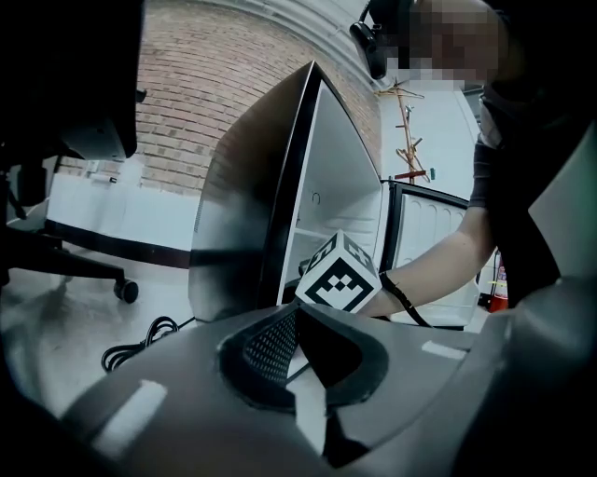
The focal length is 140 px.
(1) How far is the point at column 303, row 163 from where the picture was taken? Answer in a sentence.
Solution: It's about 118 mm away.
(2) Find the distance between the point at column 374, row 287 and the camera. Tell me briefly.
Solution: About 126 mm.
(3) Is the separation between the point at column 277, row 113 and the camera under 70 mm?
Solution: No
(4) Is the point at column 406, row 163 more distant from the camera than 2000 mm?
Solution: No
